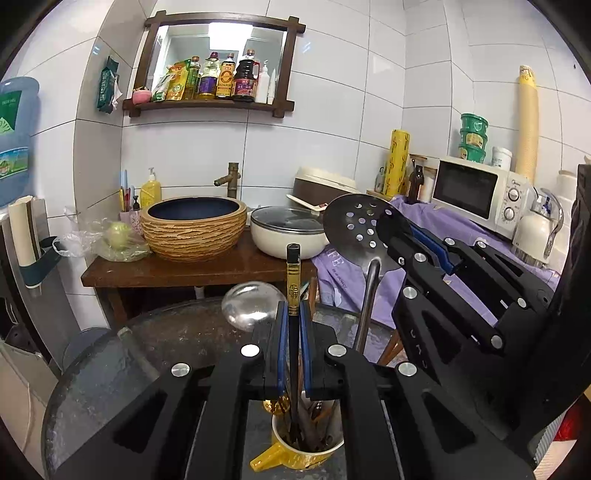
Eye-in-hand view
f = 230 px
Prompt: Could you work out the distance between the point at (353,146) and the point at (483,256)? I need it in mm.
Response: Roughly 1145 mm in a straight line.

Prompt: depth from camera for the point at (353,146)
I need it in mm.
Response: Somewhere near 1096 mm.

Prompt: Is it the point at (195,207) or the point at (483,256) that's closer to the camera?
Response: the point at (483,256)

Prompt: Check: the point at (450,222) nearer than 400 mm to camera?
Response: No

Prompt: How far does the point at (265,376) lie from the point of view of this shot? I need it in mm.
Response: Looks like 66 mm.

Prompt: From the camera, how far is the point at (146,113)? I need it in mm.
Response: Roughly 707 mm.

Prompt: Where along the depth axis is the point at (173,153), counting from the camera? I need it in mm.
Response: The depth is 833 mm.

